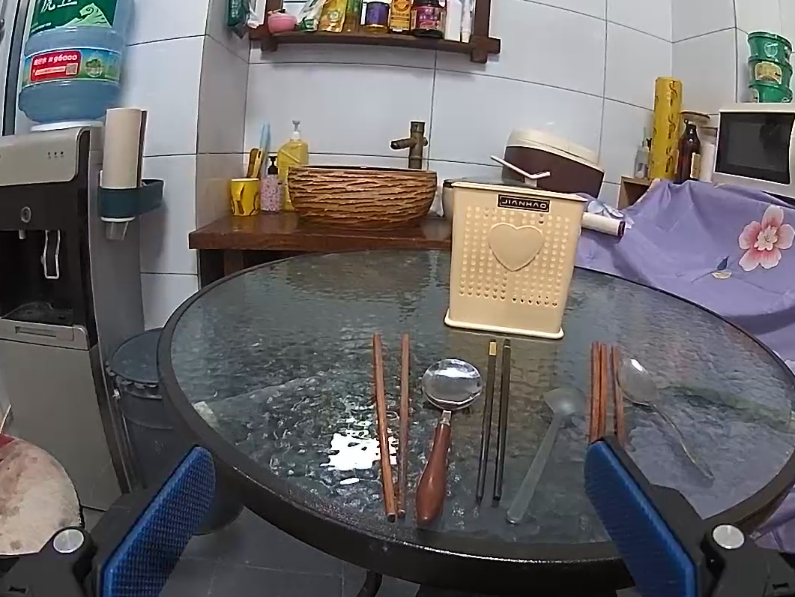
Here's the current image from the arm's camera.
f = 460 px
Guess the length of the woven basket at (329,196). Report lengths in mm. 352
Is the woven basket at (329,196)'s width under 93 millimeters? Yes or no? no
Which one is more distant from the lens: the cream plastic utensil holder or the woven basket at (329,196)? woven basket
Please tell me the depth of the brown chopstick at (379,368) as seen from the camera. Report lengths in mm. 396
